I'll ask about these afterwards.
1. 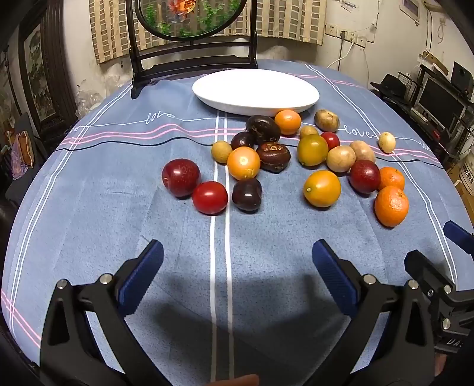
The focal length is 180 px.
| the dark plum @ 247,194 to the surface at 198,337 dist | 5.0 inches |
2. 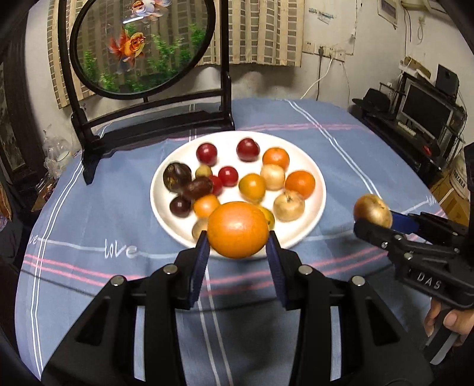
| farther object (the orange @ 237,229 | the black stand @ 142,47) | The black stand |
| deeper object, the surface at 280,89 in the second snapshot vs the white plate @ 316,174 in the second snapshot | The surface at 280,89 in the second snapshot |
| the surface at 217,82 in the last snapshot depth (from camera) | 35.0 inches |
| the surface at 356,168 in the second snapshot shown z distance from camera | 12.0 inches |
